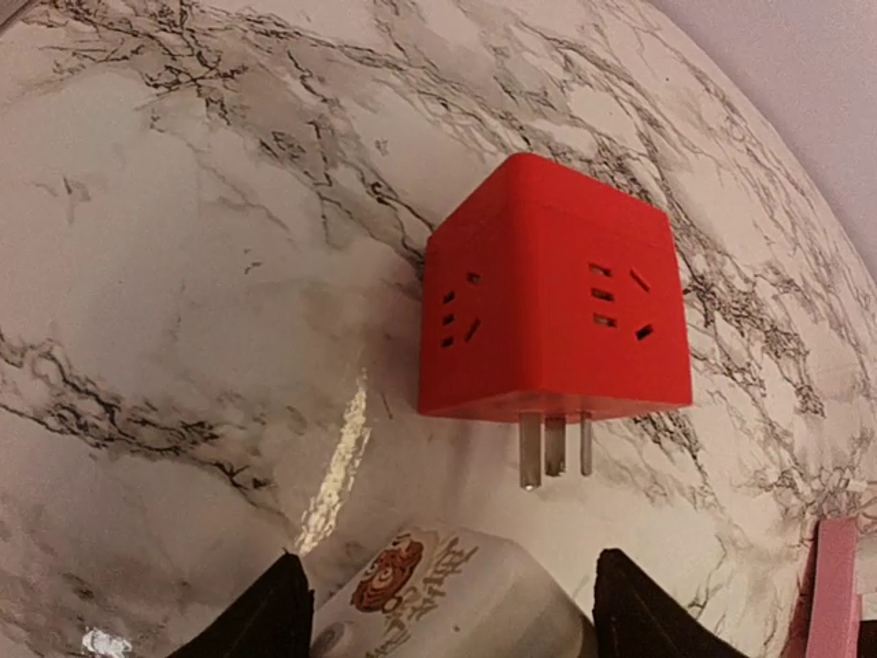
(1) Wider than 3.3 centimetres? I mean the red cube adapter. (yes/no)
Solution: yes
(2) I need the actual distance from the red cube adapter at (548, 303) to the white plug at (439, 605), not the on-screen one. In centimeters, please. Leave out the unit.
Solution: 6.6
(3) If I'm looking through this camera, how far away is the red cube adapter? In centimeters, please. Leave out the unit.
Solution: 9.7
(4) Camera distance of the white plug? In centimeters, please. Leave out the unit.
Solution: 8.2
